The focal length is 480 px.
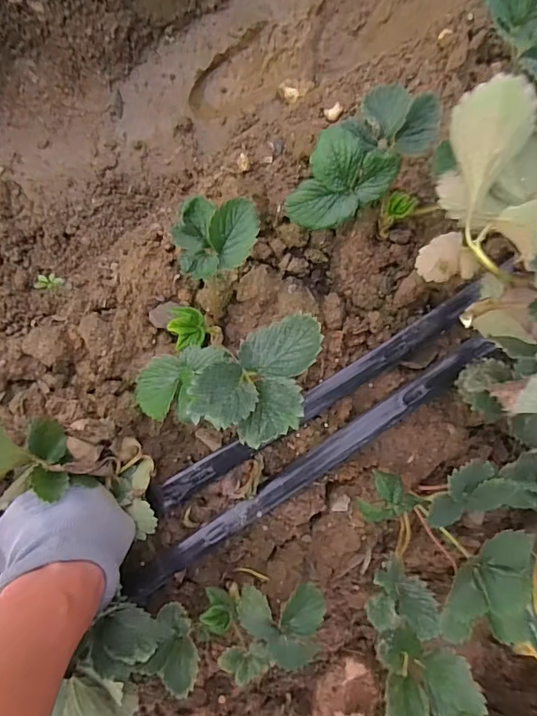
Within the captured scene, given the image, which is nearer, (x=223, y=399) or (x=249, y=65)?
(x=223, y=399)

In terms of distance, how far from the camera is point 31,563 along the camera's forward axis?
1.050 feet

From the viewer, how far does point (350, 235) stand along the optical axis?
42.2 centimetres

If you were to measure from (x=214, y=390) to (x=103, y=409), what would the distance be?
0.140 metres

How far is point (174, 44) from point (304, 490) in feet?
2.242

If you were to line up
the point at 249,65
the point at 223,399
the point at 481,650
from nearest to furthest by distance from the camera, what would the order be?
the point at 223,399 < the point at 249,65 < the point at 481,650

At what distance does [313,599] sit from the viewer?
389mm

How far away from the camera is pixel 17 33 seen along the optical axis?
2.100 ft

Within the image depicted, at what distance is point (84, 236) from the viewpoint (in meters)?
0.643

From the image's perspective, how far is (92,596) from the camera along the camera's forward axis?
0.307m

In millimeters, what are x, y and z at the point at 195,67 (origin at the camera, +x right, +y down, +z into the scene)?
(-112, -443, 728)

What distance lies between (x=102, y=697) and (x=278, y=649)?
0.139m

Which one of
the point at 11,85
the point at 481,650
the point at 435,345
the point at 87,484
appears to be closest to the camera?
the point at 87,484

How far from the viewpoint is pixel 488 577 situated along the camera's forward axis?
378 millimetres

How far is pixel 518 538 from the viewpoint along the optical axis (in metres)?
0.365

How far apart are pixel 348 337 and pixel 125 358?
19.7 centimetres

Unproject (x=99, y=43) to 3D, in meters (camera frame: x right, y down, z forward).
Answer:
(-0.235, -0.438, 0.666)

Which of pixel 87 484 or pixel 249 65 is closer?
pixel 87 484

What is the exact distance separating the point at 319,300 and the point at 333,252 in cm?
4.6

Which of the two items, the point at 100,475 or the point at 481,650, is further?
the point at 481,650

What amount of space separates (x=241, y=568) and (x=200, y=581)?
3.7 cm

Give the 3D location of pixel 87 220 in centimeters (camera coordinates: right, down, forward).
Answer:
(-24.9, -18.9, 65.5)

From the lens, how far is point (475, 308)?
27.4cm
